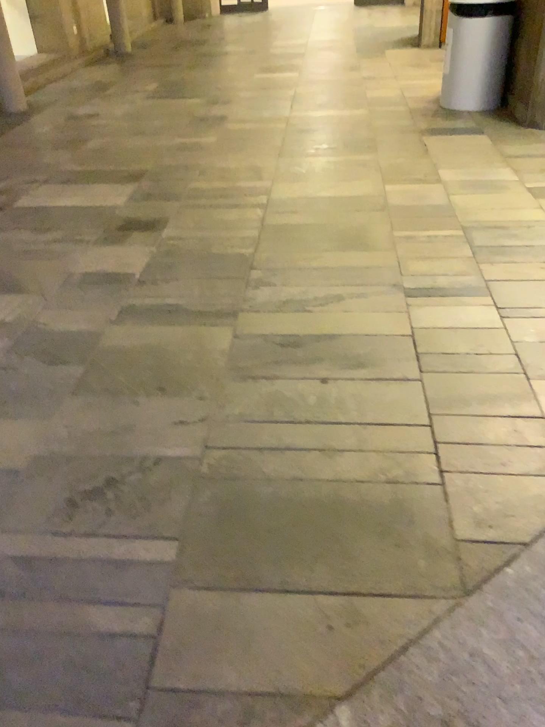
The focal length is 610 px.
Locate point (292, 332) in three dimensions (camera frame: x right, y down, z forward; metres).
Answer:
(0.07, -0.08, 2.05)

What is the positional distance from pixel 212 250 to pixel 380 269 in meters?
0.73

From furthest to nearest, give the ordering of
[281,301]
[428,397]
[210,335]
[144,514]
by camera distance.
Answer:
[281,301], [210,335], [428,397], [144,514]

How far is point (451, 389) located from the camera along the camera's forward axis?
1757 mm

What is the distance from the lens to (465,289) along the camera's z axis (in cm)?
225

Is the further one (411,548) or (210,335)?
(210,335)

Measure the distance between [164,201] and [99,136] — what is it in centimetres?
169

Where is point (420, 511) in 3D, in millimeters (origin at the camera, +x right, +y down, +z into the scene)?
(340, 355, 1389)

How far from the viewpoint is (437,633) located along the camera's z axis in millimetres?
1150

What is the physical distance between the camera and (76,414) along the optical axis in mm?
1740

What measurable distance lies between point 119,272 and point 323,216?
3.36ft

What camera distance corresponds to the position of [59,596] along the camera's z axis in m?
1.25

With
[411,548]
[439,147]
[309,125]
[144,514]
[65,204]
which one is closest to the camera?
[411,548]

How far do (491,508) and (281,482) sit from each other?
489 millimetres

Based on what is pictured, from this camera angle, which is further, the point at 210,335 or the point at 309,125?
the point at 309,125

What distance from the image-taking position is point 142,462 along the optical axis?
61.6 inches

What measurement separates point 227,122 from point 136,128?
70cm

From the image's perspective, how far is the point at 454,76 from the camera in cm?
436

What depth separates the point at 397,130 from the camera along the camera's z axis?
13.7 ft

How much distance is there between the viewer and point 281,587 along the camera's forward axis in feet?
4.08

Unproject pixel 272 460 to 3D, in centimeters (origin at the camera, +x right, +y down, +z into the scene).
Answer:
(0, 27, 155)

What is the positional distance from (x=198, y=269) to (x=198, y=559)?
1421 mm

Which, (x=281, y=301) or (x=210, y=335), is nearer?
(x=210, y=335)
